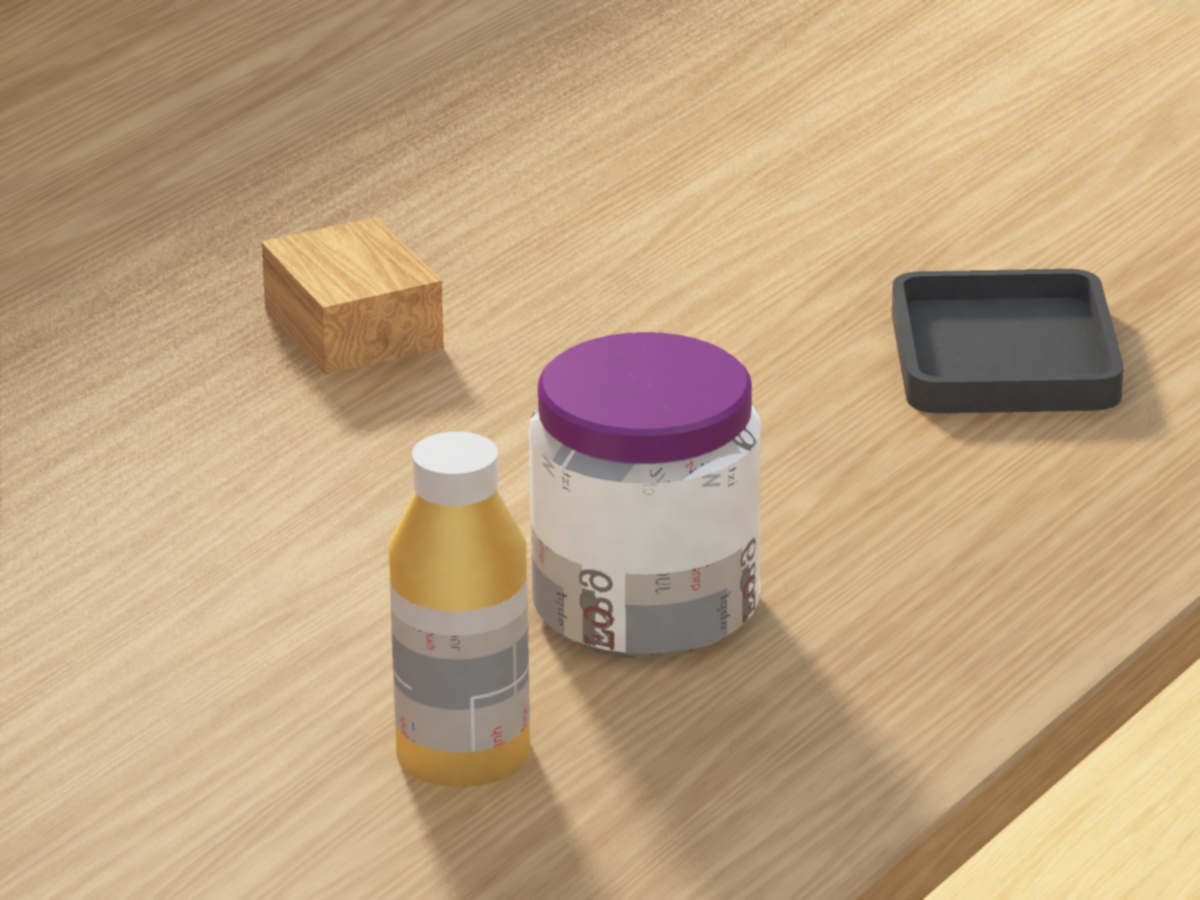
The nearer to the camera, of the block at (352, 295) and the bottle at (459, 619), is the bottle.
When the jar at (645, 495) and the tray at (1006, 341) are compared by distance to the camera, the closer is the jar.
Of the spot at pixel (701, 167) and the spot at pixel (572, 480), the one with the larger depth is the spot at pixel (701, 167).
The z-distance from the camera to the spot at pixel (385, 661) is 1.66 m.
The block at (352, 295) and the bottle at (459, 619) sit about 0.33 m from each other.
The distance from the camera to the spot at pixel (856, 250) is 1.96 m.
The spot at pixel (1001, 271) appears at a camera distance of 1.90 m.
